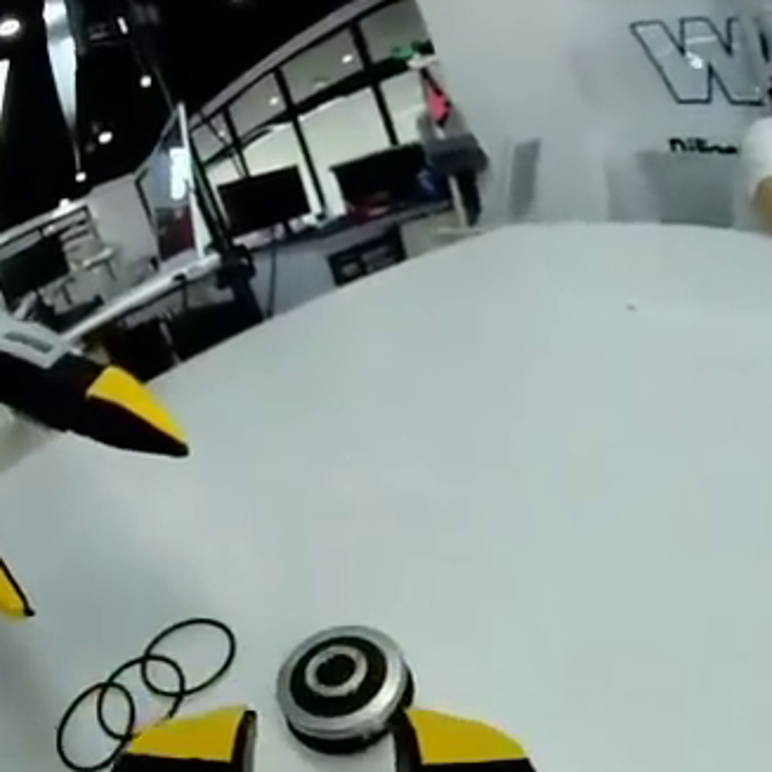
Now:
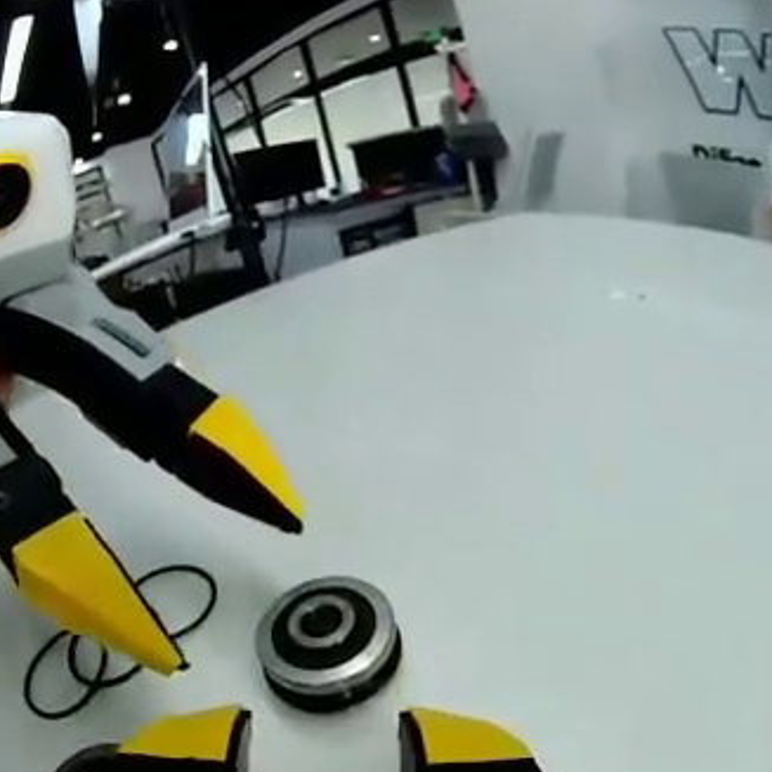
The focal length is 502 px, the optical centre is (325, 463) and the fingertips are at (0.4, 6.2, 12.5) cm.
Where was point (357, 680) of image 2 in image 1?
[372, 723]
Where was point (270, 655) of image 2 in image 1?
[289, 704]
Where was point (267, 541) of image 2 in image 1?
[280, 590]
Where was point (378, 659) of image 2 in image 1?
[391, 704]
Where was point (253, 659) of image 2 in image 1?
[274, 707]
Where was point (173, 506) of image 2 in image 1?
[186, 556]
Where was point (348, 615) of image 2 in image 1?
[360, 663]
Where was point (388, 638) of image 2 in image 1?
[399, 683]
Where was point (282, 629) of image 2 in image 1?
[299, 679]
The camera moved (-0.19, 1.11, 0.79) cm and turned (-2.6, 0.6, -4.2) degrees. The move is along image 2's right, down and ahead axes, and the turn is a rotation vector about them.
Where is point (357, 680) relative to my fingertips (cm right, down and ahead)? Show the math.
In image 1: (372, 723)
Lens distortion: too large to triangulate
Estimated depth ≈ 12.8 cm
Right of the camera ≈ 0.9 cm
Down from the camera ≈ 5.9 cm
From the fingertips = (right, down, depth) − fingertips = (0.9, 5.9, 12.8) − (0.4, 6.2, 12.5) = (0.5, -0.3, 0.3) cm
Between the fingers? yes
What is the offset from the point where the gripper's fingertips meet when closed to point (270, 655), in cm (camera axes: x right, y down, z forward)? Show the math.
In image 1: (289, 704)
Lens distortion: too large to triangulate
Estimated depth ≈ 13.8 cm
Right of the camera ≈ -1.6 cm
Down from the camera ≈ 5.6 cm
From the fingertips = (right, down, depth) − fingertips = (-1.6, 5.6, 13.8) − (0.4, 6.2, 12.5) = (-2.0, -0.6, 1.3) cm
Between the fingers? maybe
